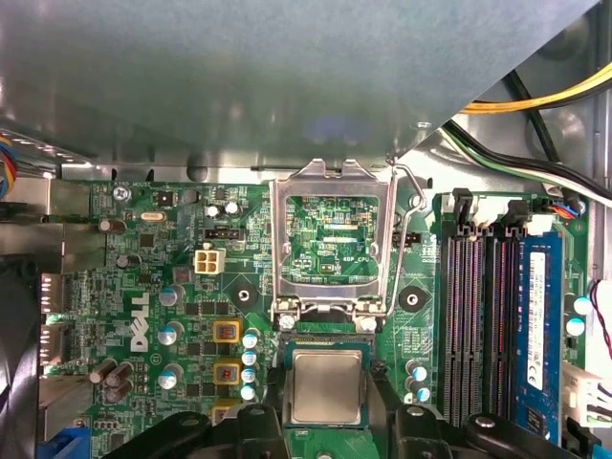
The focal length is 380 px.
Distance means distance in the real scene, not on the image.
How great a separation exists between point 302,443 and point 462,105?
0.502 ft

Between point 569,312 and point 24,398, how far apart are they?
21.1 cm

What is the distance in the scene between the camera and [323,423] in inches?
6.42

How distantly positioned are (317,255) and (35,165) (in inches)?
5.03

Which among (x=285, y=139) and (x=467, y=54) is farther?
(x=285, y=139)

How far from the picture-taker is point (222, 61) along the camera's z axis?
6.8 cm

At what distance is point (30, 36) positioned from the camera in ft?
0.201

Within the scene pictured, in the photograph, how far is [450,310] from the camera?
0.168 meters

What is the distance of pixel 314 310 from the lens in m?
0.165

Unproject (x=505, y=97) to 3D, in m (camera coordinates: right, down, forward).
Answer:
(0.096, -0.067, 0.181)

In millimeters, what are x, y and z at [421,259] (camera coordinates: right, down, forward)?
(52, 11, 171)

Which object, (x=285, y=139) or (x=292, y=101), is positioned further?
(x=285, y=139)

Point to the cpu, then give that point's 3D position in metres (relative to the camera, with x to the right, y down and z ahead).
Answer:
(327, 385), at (0.009, 0.064, 0.160)

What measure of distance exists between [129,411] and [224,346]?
5.2 centimetres

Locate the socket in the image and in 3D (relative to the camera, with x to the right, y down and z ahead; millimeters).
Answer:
(325, 340), at (8, 45, 161)

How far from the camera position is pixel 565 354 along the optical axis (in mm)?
169

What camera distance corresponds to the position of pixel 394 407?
0.116m

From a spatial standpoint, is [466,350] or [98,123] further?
[466,350]

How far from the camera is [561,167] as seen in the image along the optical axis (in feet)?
0.544
